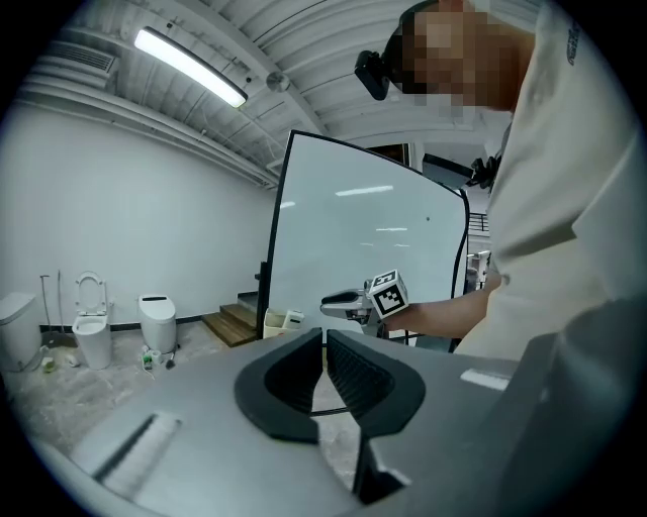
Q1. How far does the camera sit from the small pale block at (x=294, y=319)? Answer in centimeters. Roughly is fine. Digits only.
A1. 45

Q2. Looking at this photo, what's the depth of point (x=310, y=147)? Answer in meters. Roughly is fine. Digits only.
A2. 0.56

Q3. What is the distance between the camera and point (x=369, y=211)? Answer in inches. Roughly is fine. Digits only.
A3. 24

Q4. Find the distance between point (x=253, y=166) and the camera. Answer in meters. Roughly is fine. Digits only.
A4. 2.15

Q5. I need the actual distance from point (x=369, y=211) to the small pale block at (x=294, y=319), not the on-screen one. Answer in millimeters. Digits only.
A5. 512

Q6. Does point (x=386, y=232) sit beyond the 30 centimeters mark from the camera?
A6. yes

